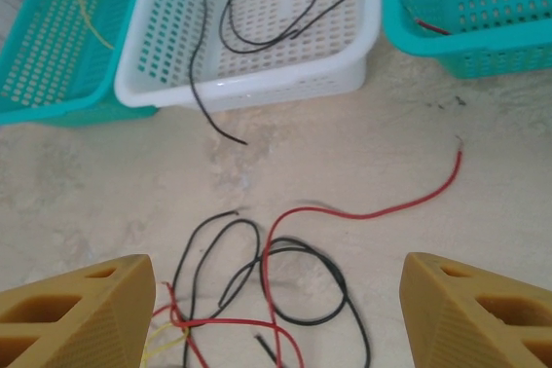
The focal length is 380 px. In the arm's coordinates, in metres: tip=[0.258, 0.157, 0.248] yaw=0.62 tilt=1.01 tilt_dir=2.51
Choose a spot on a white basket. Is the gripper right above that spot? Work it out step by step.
White basket: pixel (320, 62)
Where the gripper would land: (421, 309)
Error right in the picture ≈ -0.030 m
Error up in the picture ≈ 0.160 m
Picture right, in the arm's axes = (cos(yaw), sin(yaw)) = (cos(0.62), sin(0.62)) = (0.814, 0.581)
Picture up, in the arm's axes = (-sin(yaw), cos(yaw)) = (-0.581, 0.814)
Move = error right × picture right + error up × picture up = -0.030 × (0.814, 0.581) + 0.160 × (-0.581, 0.814) = (-0.117, 0.113) m
Goal = tip + move = (0.258, 0.157) + (-0.117, 0.113) = (0.141, 0.270) m
Distance to move = √((-0.117)² + 0.113²) = 0.163 m
Lined up (within 0.02 m)? 0.163 ≥ 0.02, so no
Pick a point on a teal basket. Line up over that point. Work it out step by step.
Teal basket: pixel (497, 8)
Where the gripper would land: (421, 309)
Error right in the picture ≈ 0.104 m
Error up in the picture ≈ 0.243 m
Picture right, in the arm's axes = (cos(yaw), sin(yaw)) = (cos(0.62), sin(0.62)) = (0.814, 0.581)
Picture up, in the arm's axes = (-sin(yaw), cos(yaw)) = (-0.581, 0.814)
Move = error right × picture right + error up × picture up = 0.104 × (0.814, 0.581) + 0.243 × (-0.581, 0.814) = (-0.057, 0.258) m
Goal = tip + move = (0.258, 0.157) + (-0.057, 0.258) = (0.201, 0.415) m
Distance to move = √((-0.057)² + 0.258²) = 0.264 m
Lined up before the move (within 0.02 m)? 0.264 ≥ 0.02, so no
